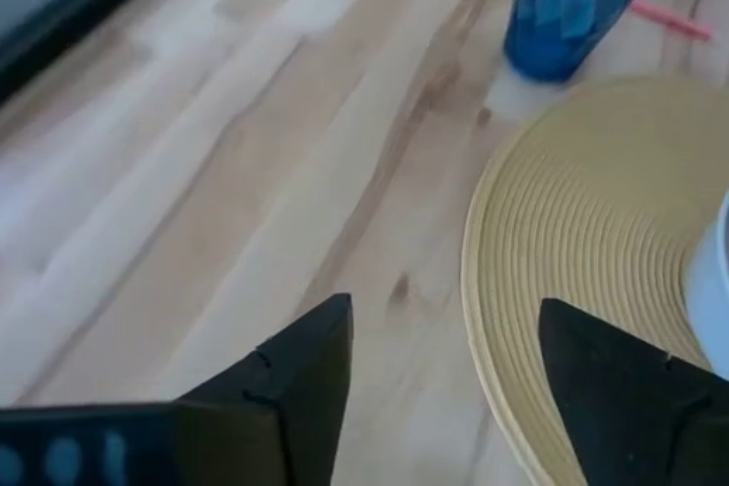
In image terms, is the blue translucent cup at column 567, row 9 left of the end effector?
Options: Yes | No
No
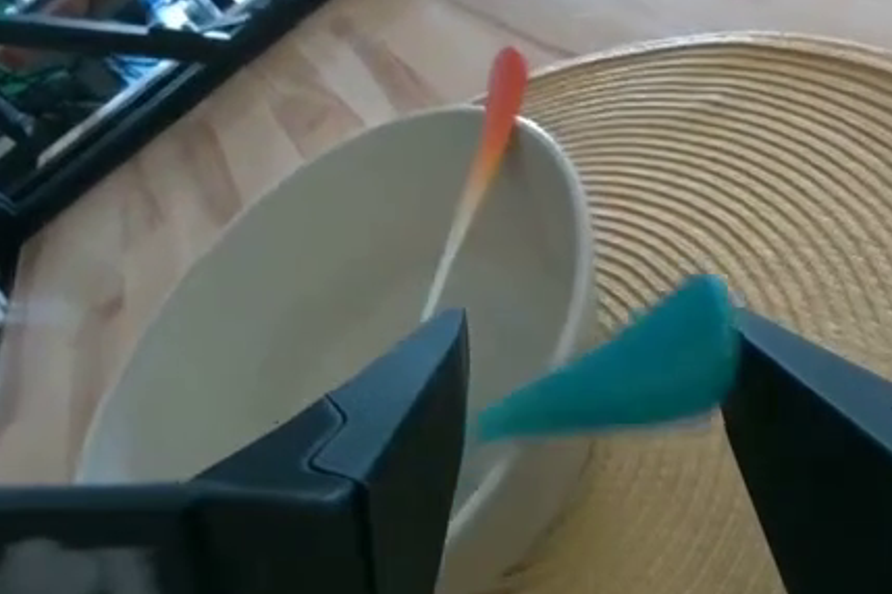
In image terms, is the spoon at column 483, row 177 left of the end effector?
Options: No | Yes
Yes
